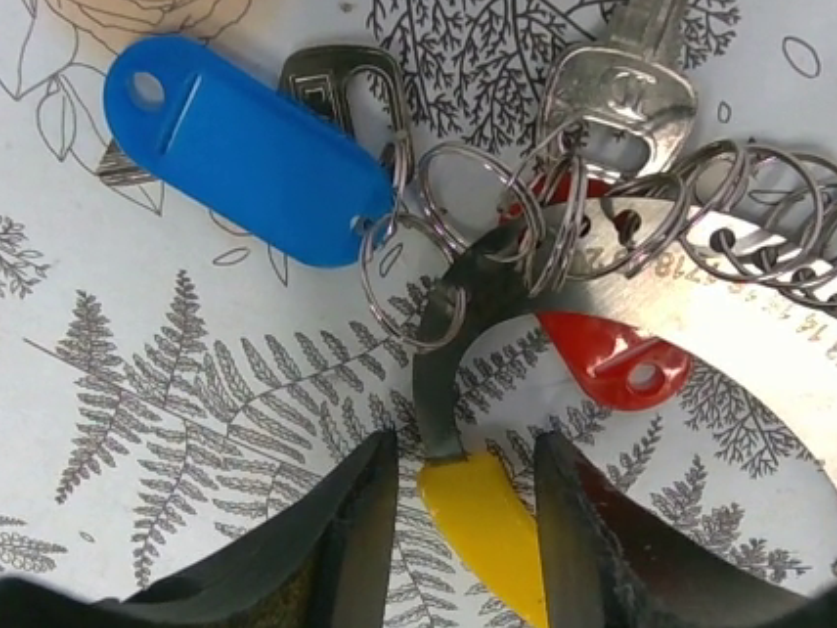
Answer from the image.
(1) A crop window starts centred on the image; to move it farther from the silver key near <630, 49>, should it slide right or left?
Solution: left
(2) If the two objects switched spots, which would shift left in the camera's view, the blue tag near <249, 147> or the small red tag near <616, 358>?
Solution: the small red tag
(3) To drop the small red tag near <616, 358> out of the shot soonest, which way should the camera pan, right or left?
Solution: left
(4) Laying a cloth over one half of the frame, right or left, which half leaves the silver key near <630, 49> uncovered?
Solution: left
